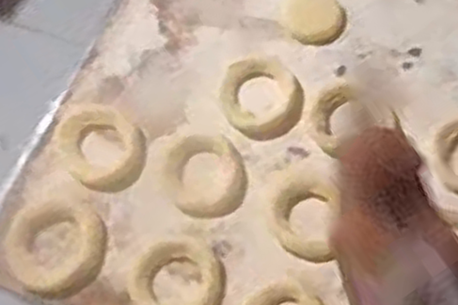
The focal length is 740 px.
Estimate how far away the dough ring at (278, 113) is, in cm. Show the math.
Edge pixels: (219, 99), (304, 99)
True size ≈ 6.2 cm
Size in pixels = 304 − 219 = 85 px
Depth = focal length × true size / size in pixels = 740 × 6.2 / 85 = 54.0 cm
